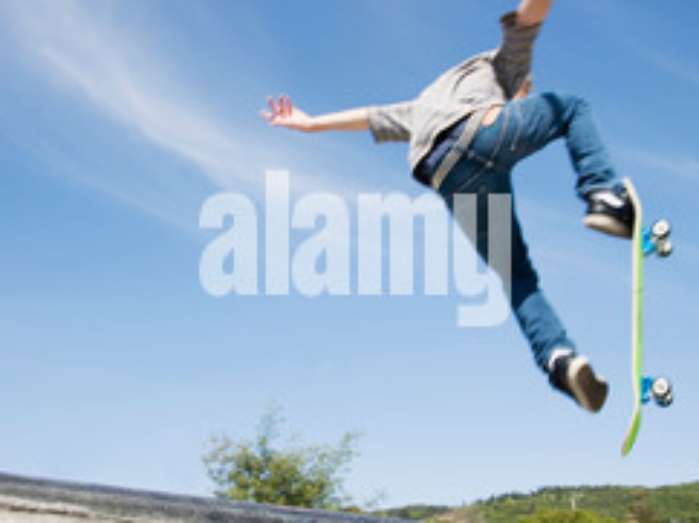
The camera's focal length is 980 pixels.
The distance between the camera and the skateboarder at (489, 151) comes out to 2.73m.
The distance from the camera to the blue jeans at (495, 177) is 2.79m.
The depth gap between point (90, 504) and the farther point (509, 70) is 1.30m.
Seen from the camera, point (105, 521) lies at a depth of 1.67m.
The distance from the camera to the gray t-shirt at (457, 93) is 2.86m.
